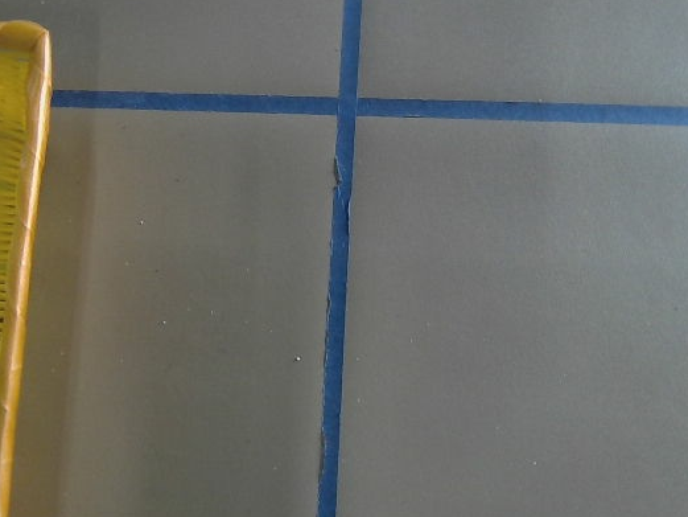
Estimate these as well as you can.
Find the distance between the surface at column 432, row 311 and the surface at column 314, row 69. 15 centimeters
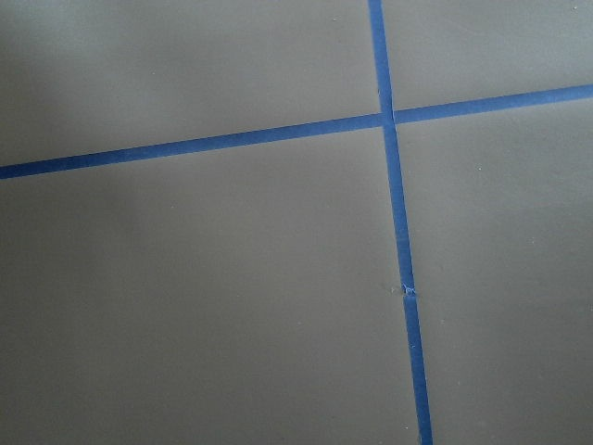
Find the distance between the surface at column 213, row 60 and the surface at column 287, row 275. 18 centimeters
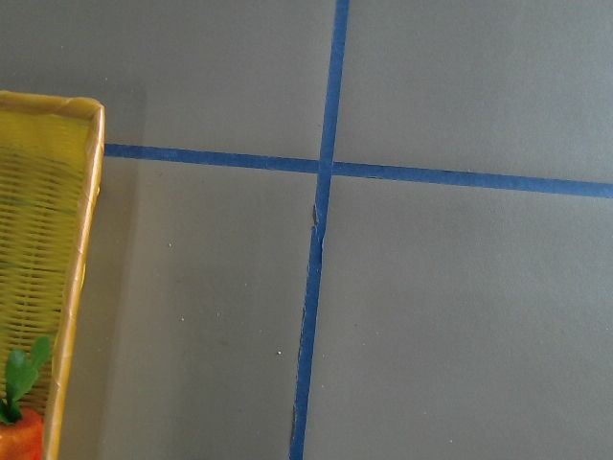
Find the distance between the surface at column 317, row 89 and the surface at column 179, row 142. 11 centimeters
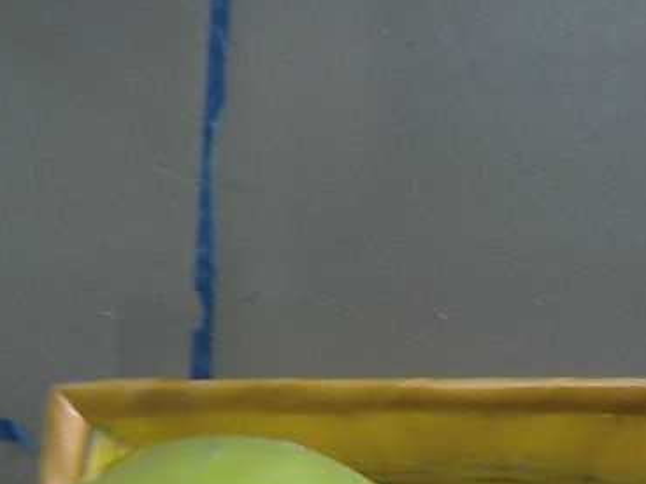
Find the distance between the surface at column 401, row 483 and the surface at column 378, row 4. 21 centimeters
